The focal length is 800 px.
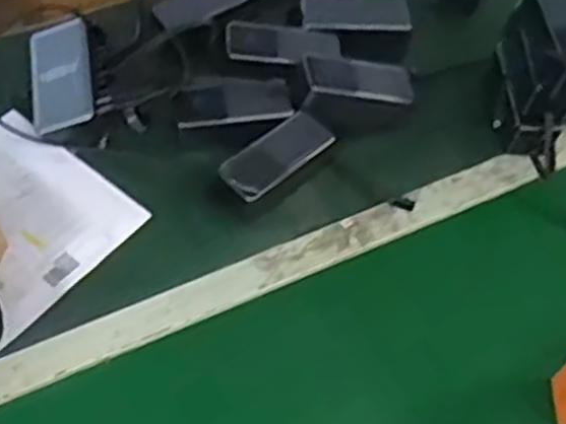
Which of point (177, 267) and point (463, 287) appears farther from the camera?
point (463, 287)

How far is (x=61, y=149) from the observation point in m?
0.86

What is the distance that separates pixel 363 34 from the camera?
954mm

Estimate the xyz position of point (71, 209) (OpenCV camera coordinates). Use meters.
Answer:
(-0.222, -0.001, 0.829)

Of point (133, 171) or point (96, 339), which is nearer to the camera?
point (96, 339)

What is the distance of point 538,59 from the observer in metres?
0.87

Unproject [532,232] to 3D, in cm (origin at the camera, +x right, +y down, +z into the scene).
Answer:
(28.6, 2.7, 94.1)

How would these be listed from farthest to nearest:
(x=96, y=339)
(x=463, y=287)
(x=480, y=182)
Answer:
(x=463, y=287) > (x=480, y=182) > (x=96, y=339)

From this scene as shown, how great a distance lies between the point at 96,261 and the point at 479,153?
1.457ft

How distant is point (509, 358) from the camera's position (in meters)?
0.98

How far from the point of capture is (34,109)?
2.836ft

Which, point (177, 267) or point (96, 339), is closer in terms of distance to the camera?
point (96, 339)

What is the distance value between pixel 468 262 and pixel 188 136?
37.6 cm

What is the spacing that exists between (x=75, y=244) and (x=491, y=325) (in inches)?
20.22

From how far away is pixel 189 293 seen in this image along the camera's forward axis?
77.4cm

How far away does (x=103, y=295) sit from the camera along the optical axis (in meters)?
0.78

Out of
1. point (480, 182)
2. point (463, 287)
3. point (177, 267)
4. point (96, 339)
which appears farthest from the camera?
point (463, 287)

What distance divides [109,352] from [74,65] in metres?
0.31

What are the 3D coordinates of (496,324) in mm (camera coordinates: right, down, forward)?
(260, 140, 987)

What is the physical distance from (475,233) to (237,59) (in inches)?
13.81

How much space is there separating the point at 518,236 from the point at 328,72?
0.30 meters

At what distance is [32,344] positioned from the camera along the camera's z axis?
714 millimetres

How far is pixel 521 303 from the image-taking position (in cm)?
96.8
